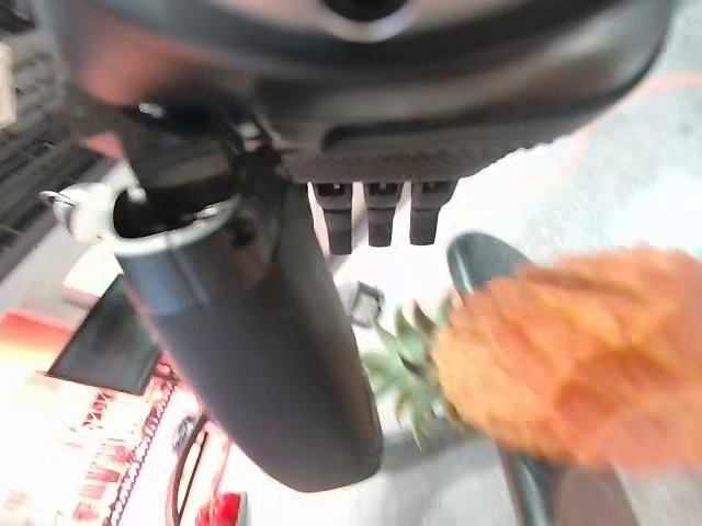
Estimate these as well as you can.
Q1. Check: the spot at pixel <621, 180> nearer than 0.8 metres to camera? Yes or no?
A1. Yes.

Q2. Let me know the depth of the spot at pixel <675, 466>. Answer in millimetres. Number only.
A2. 100

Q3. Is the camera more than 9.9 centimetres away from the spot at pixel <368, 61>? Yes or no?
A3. No.

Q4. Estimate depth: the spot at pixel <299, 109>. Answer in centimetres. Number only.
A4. 4.7

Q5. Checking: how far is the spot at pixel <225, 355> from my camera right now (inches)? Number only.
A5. 2.3

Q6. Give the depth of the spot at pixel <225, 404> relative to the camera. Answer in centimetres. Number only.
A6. 6.6

